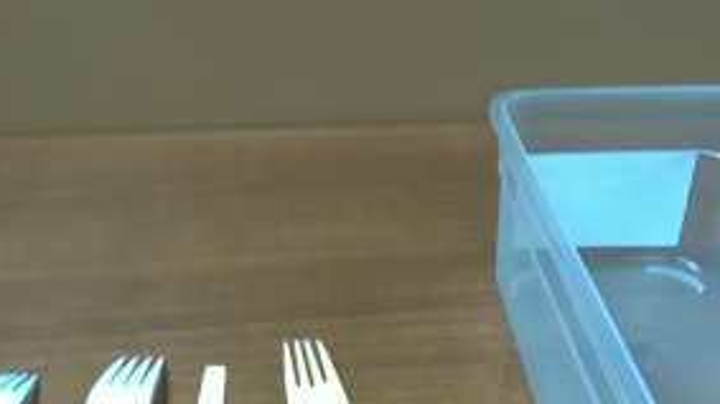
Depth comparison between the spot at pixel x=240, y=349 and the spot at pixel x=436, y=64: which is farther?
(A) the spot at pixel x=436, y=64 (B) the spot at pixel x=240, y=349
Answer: (A)
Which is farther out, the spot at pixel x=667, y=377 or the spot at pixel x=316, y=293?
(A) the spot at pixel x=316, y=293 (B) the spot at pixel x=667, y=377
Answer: (A)
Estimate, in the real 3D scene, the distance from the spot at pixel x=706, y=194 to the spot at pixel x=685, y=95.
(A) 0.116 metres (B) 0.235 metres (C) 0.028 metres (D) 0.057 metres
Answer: (D)
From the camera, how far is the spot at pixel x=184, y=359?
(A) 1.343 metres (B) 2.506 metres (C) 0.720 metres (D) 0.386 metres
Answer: (D)
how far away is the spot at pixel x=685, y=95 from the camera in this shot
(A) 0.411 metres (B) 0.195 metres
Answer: (A)
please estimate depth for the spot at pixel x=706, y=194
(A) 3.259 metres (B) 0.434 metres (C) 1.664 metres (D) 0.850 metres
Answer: (B)
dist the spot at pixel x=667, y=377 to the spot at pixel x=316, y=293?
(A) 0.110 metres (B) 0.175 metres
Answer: (B)
